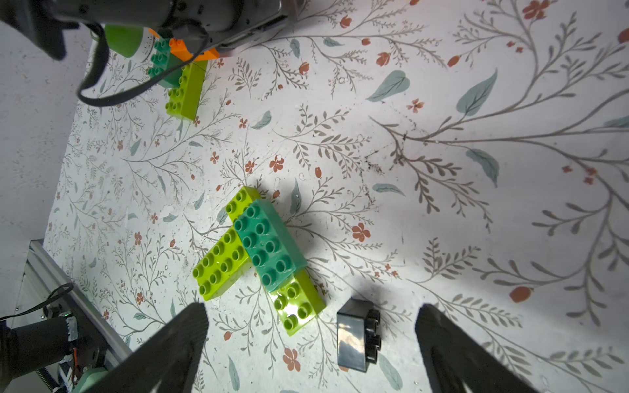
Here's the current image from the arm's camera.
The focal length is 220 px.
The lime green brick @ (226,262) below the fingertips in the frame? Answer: No.
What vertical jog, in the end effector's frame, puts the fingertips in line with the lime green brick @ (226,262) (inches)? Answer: Go 1.8 in down.
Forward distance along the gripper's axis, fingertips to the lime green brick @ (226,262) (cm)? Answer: Close to 7.8 cm.
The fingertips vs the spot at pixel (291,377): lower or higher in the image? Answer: In the image, the fingertips appear higher than the spot at pixel (291,377).
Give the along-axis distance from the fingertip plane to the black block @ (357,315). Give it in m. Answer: Something like 0.035 m.
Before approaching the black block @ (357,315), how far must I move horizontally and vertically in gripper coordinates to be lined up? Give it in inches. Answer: The gripper should go 1.2 in right and 1.9 in down.
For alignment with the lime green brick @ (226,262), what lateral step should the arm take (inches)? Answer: Around 2.9 in left.
